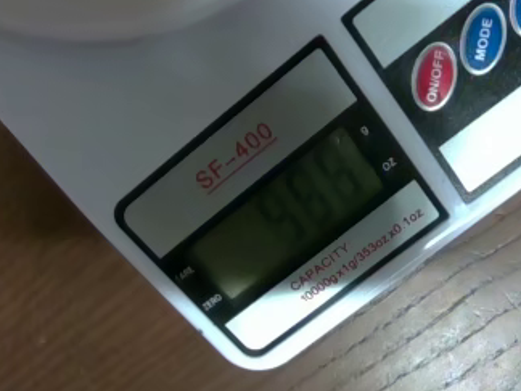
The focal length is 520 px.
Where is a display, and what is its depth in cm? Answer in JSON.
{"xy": [299, 209], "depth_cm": 13.6}
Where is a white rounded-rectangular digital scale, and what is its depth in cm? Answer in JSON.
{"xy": [282, 144], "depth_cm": 13.0}
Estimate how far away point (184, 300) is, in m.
0.141
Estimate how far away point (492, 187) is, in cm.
13.9
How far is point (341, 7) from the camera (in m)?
0.121
